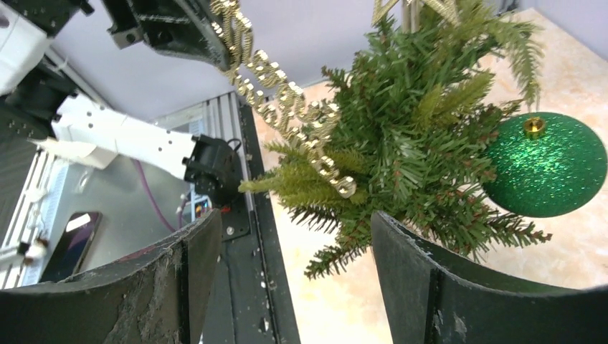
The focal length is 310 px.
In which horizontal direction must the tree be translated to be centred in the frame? Left
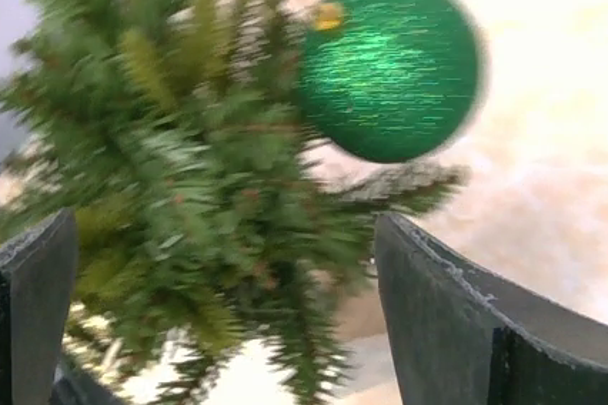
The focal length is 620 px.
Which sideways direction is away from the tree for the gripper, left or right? Right
